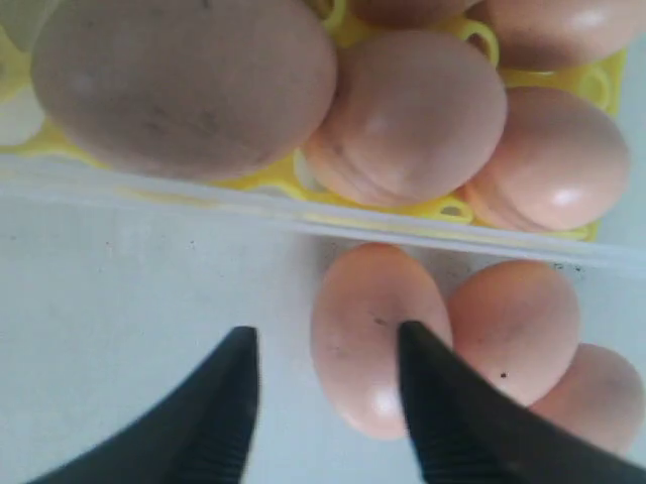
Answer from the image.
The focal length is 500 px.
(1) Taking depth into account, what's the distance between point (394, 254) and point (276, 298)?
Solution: A straight line from point (394, 254) to point (276, 298) would be 45mm long.
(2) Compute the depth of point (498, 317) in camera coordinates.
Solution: Along the camera's viewing axis, point (498, 317) is 153mm out.
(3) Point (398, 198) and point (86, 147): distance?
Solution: The actual distance between point (398, 198) and point (86, 147) is close to 65mm.
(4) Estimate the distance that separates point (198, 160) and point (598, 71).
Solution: The distance separating point (198, 160) and point (598, 71) is roughly 130mm.
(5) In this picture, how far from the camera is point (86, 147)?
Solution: Point (86, 147) has a depth from the camera of 95mm.
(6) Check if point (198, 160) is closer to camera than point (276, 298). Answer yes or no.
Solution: yes
